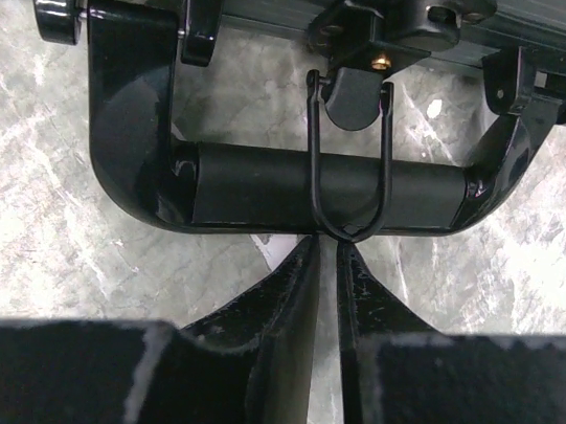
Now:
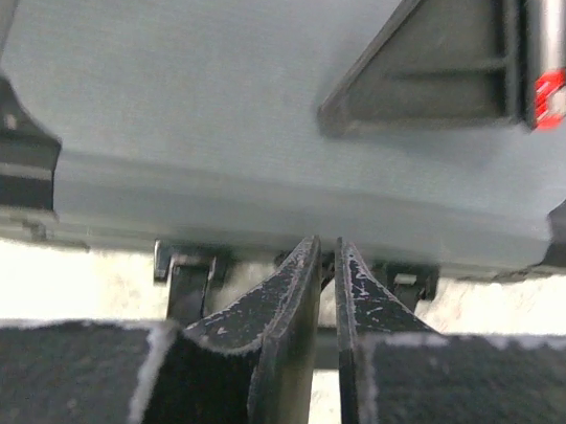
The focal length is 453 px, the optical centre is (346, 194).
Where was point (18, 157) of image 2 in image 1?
out of view
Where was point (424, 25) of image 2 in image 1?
out of view
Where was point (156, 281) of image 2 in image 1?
[49, 30]
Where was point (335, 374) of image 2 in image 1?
[395, 238]
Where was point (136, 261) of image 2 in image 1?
[14, 12]
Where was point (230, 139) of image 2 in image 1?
out of view
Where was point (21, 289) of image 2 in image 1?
out of view
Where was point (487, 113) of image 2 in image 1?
out of view
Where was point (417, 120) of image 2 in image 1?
out of view
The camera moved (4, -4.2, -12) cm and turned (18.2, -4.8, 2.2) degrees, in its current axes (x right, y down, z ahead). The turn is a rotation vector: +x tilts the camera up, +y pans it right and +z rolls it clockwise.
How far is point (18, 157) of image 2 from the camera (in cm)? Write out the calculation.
In image 1: out of view, so can't triangulate
Estimated depth: about 15.7 cm
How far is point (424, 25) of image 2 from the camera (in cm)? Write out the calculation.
In image 1: out of view, so can't triangulate
Estimated depth: about 17.2 cm
